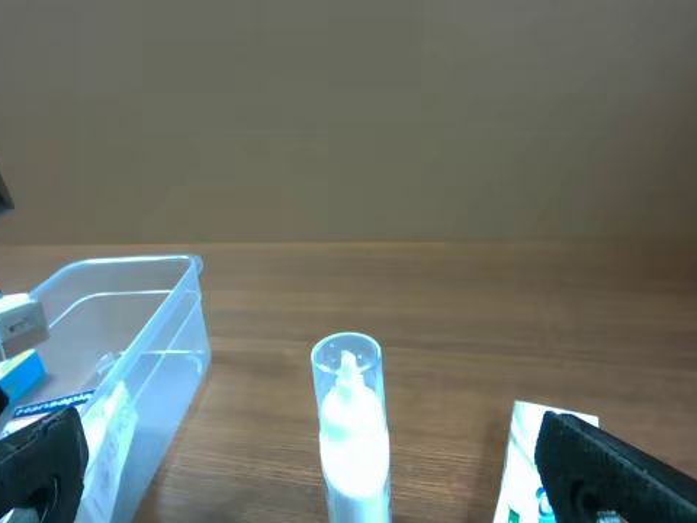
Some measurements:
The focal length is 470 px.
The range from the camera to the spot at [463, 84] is 20.2 in.
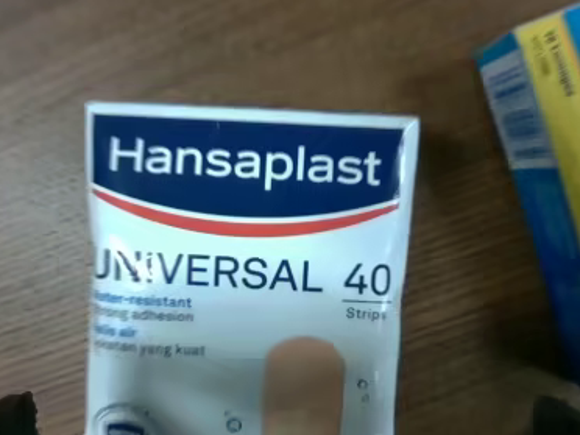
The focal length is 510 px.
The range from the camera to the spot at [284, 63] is 6.1 in.
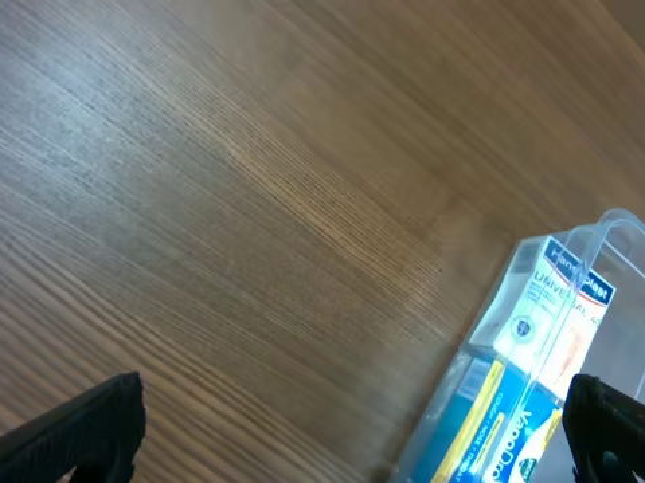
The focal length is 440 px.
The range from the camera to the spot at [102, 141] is 11.7 in.
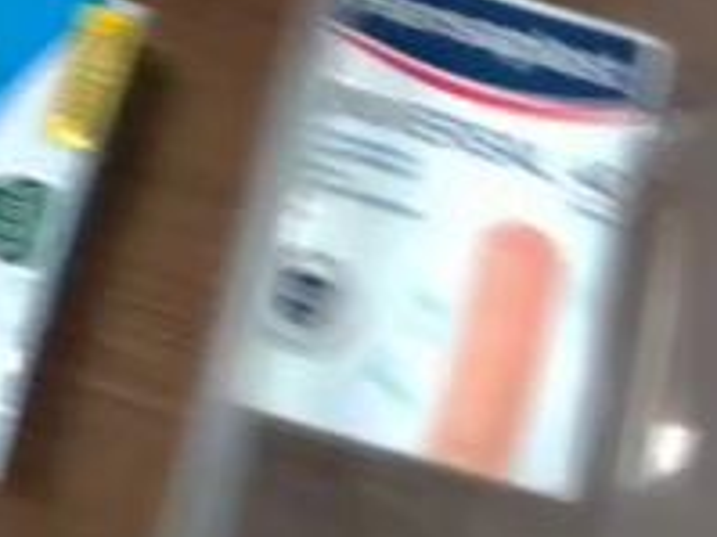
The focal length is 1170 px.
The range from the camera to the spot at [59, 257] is 9.9 in.
